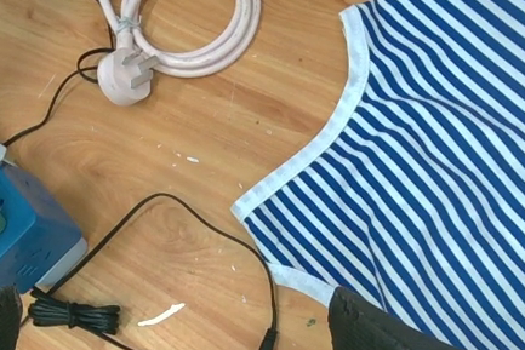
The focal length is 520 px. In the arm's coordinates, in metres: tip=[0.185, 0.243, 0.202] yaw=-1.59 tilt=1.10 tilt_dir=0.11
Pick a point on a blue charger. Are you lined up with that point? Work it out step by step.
Blue charger: pixel (36, 250)
Going straight down, the gripper lands at: (258, 326)
Error right in the image: about -0.120 m
Error up in the image: about 0.042 m
Image right, in the arm's axes = (cos(yaw), sin(yaw)) = (cos(-1.59), sin(-1.59)) = (-0.019, -1.000)
Image up, in the arm's axes = (-sin(yaw), cos(yaw)) = (1.000, -0.019)
Move = error right * image right + error up * image up = -0.120 * (-0.019, -1.000) + 0.042 * (1.000, -0.019) = (0.044, 0.119) m
Goal = tip + move = (0.185, 0.243) + (0.044, 0.119) = (0.229, 0.362) m
Length of the move = sqrt(0.044^2 + 0.119^2) = 0.127 m
Lined up (within 0.02 m)? 0.127 >= 0.02, so no
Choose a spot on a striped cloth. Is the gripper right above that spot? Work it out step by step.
Striped cloth: pixel (492, 198)
Going straight down, the gripper lands at: (258, 326)
Error right in the image: about 0.137 m
Error up in the image: about 0.070 m
Image right, in the arm's axes = (cos(yaw), sin(yaw)) = (cos(-1.59), sin(-1.59)) = (-0.019, -1.000)
Image up, in the arm's axes = (-sin(yaw), cos(yaw)) = (1.000, -0.019)
Move = error right * image right + error up * image up = 0.137 * (-0.019, -1.000) + 0.070 * (1.000, -0.019) = (0.067, -0.138) m
Goal = tip + move = (0.185, 0.243) + (0.067, -0.138) = (0.252, 0.105) m
Length of the move = sqrt(0.067^2 + (-0.138)^2) = 0.153 m
Lined up (within 0.02 m)? 0.153 >= 0.02, so no
